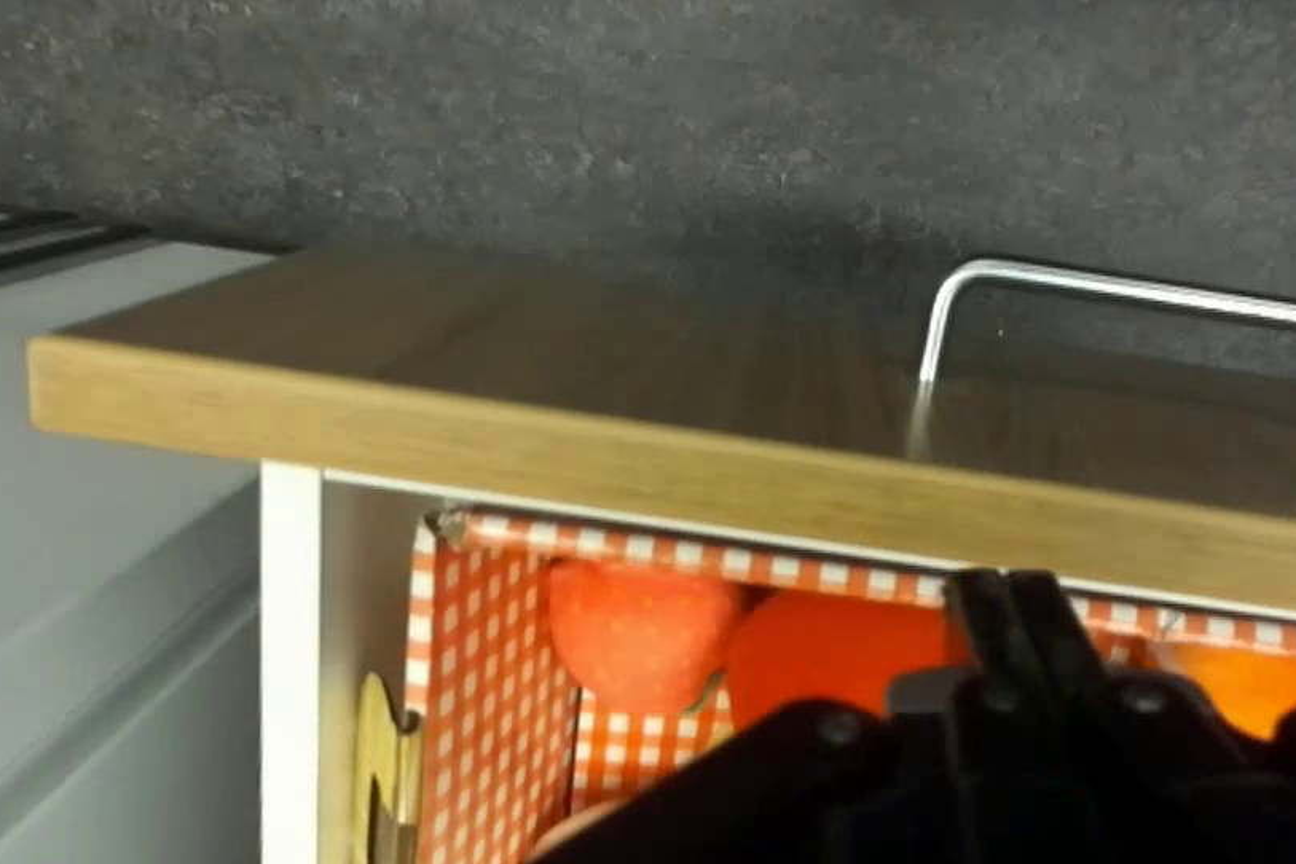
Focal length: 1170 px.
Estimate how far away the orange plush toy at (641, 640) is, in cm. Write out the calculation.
Actual size: about 4.8 cm
Endpoints: (550, 629), (724, 651)
Apparent size = sqrt((724 - 550)^2 + (651 - 629)^2) = 175 px
Depth = focal length * actual size / apparent size = 1170 * 4.8 / 175 = 32.1 cm
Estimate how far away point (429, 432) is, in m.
0.225
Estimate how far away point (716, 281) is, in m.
1.053
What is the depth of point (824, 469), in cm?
22.4
